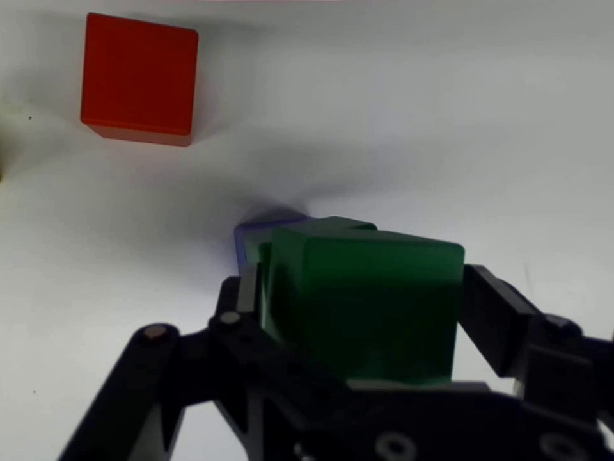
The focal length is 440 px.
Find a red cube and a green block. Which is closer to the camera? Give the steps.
Red cube: at (139, 53), depth: about 20.2 cm
Green block: at (364, 283), depth: about 12.9 cm
Depths: 12.9 < 20.2
Answer: green block
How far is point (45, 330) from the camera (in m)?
0.25
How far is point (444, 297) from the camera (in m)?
0.13
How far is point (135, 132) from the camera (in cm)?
21.6
